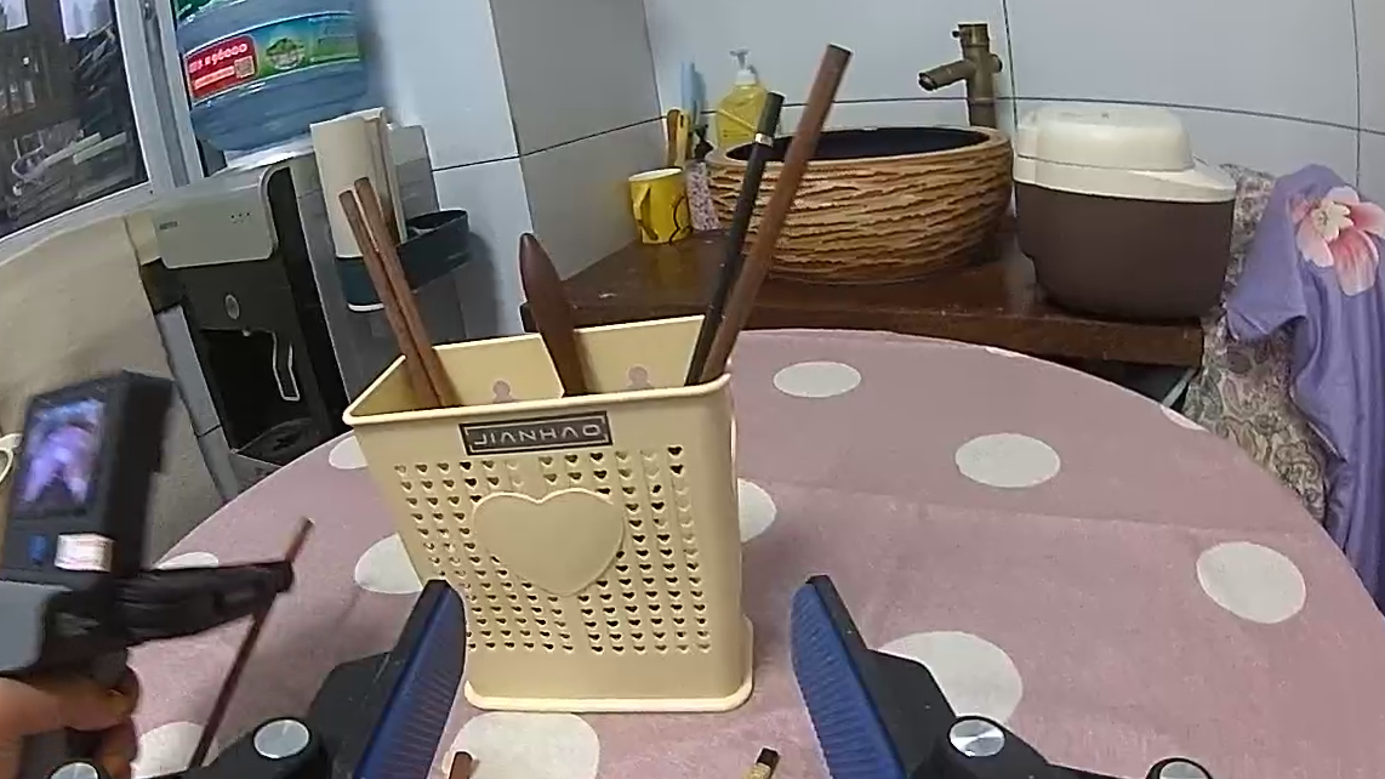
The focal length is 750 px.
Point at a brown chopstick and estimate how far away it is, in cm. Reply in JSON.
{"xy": [804, 132], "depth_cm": 20.4}
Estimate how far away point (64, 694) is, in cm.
18.9
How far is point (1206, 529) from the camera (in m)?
0.32
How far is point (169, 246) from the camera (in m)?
0.90
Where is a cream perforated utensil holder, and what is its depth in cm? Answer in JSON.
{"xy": [581, 527], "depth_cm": 26.7}
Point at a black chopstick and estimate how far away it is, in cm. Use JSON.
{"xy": [757, 778], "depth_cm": 26.0}
